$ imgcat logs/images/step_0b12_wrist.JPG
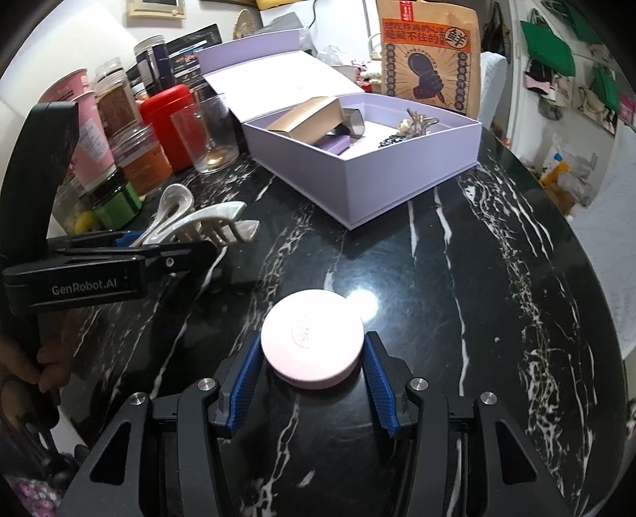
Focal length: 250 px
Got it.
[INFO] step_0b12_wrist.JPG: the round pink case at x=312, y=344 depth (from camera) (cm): 10.7
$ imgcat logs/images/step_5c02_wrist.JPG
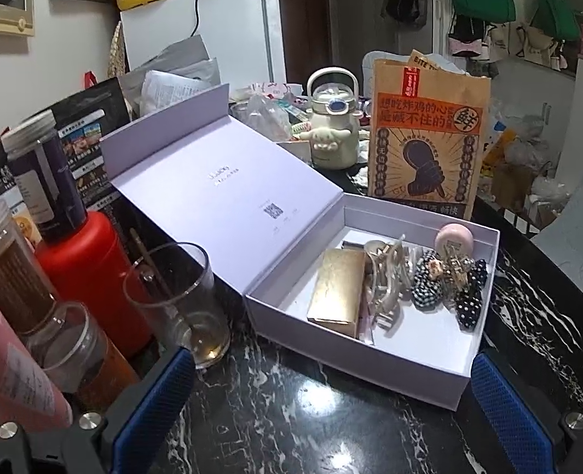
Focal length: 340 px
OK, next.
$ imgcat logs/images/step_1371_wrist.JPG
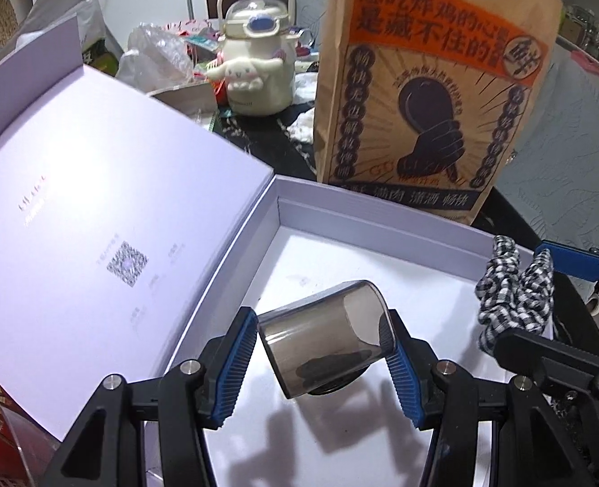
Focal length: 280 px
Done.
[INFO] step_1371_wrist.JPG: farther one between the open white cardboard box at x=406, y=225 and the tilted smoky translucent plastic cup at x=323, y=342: open white cardboard box
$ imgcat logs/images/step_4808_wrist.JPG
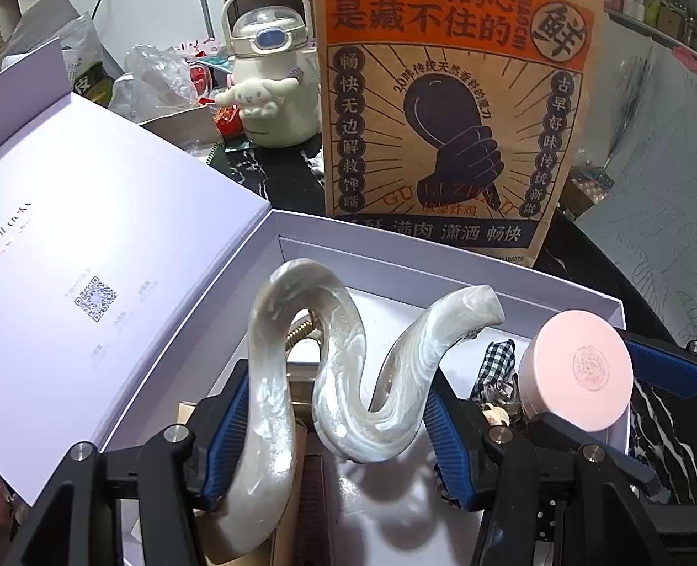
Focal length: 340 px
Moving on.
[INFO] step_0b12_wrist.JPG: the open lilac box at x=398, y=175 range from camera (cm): 18.0
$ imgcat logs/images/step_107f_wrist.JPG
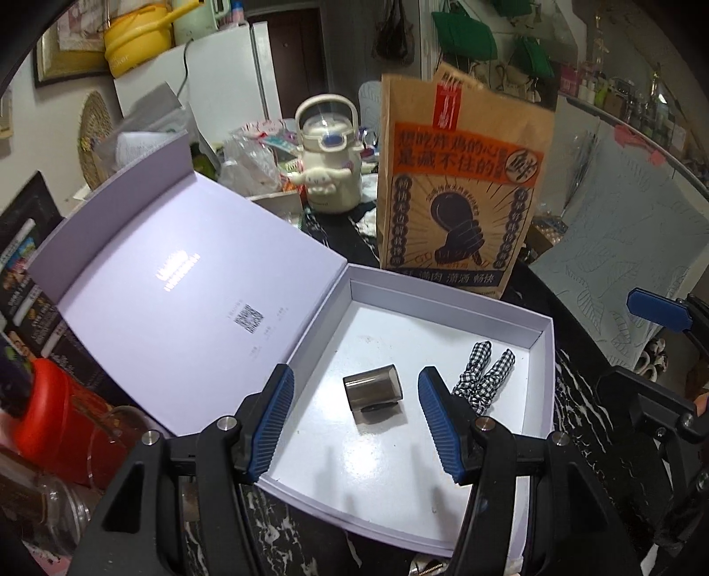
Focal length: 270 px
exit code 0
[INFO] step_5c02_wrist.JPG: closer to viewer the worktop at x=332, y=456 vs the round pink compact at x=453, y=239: worktop
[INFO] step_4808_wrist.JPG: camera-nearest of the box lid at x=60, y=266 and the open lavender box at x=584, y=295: box lid
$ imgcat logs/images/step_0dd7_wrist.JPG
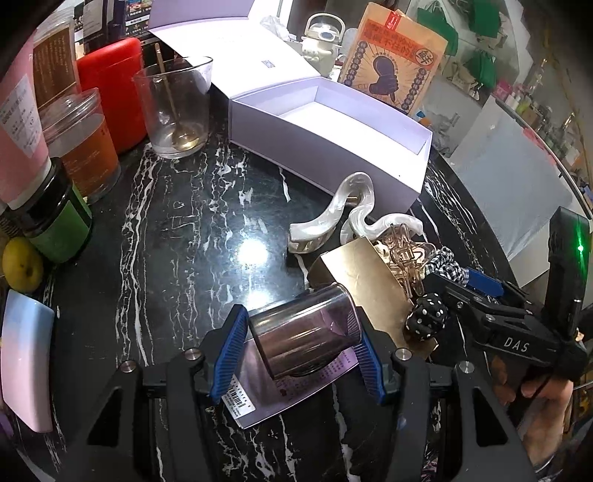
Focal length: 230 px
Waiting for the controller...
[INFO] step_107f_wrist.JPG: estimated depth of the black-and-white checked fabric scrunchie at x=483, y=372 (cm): 23.8
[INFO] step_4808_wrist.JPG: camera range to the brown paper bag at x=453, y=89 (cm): 14.4
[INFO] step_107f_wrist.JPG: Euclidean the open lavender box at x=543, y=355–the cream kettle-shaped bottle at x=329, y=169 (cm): 36.2
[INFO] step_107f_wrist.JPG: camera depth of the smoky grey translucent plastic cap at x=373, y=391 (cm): 20.5
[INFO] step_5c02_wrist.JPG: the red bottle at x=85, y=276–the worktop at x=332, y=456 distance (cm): 27.5
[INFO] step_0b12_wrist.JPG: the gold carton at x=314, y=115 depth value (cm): 24.1
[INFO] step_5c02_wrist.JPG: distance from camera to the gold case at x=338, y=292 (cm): 31.1
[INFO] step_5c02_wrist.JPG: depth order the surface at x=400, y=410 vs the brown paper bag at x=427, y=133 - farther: brown paper bag at x=427, y=133
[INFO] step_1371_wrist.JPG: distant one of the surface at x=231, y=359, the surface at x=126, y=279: surface at x=126, y=279
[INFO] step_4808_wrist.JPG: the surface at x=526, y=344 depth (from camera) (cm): 19.3
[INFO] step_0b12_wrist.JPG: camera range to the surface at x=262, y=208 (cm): 23.2
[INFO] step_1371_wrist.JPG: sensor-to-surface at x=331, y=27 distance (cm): 12.5
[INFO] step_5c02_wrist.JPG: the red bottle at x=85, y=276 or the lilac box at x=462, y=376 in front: lilac box
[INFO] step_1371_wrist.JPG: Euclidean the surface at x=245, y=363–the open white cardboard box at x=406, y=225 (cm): 14.5
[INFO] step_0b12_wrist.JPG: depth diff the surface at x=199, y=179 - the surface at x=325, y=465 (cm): 22.7
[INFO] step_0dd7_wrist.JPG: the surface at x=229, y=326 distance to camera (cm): 9.5
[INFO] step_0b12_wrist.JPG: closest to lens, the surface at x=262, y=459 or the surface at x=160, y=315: surface at x=262, y=459
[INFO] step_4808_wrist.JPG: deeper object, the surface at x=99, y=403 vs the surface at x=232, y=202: surface at x=232, y=202
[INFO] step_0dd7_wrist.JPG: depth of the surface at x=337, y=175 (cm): 21.3
